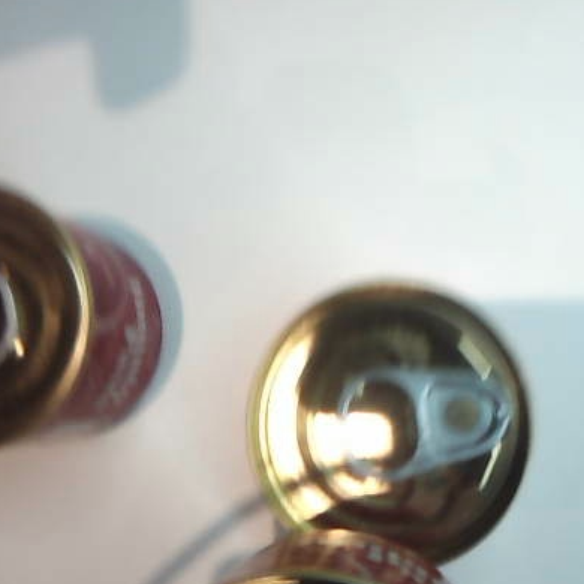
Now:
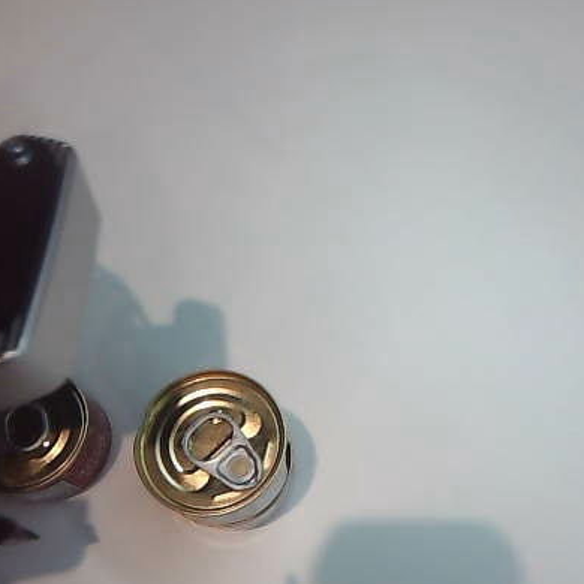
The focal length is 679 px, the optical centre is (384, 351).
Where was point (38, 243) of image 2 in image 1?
moved
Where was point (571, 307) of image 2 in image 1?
out of view
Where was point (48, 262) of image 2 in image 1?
moved
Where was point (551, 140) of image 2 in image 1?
out of view
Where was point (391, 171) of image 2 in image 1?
out of view
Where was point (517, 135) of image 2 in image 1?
out of view
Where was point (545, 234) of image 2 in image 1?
out of view
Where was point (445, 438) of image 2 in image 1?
out of view
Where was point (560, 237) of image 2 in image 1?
out of view
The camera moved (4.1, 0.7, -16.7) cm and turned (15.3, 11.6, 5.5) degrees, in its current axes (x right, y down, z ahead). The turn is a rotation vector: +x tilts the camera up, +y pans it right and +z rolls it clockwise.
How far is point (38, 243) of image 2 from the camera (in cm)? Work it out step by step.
In image 1: it moved, so can't triangulate
Depth by eye ≈ 15.7 cm
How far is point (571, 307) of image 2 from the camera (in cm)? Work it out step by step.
In image 1: out of view, so can't triangulate
Depth by eye ≈ 35.6 cm
